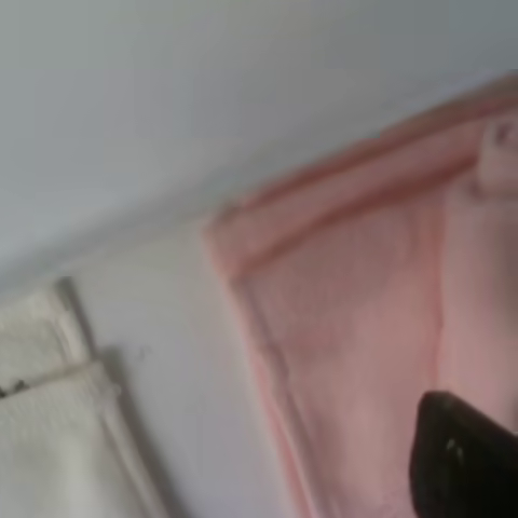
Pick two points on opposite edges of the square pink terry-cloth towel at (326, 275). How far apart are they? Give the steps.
Real span ≈ 7.0 cm
Opposite edges: (211, 246), (442, 305)
Span in pixels = √((442 - 211)² + (305 - 246)²) = 238 px
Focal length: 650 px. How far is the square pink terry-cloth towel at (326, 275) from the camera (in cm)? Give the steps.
Depth = focal length × real span / span in pixels = 650 × 7.0 / 238 = 19.1 cm
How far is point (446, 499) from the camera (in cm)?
11.0
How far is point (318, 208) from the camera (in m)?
0.178
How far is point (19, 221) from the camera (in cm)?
16.9
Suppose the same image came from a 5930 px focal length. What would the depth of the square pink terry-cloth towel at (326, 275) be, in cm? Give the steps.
Depth = focal length × real span / span in pixels = 5930 × 7.0 / 238 = 174.4 cm
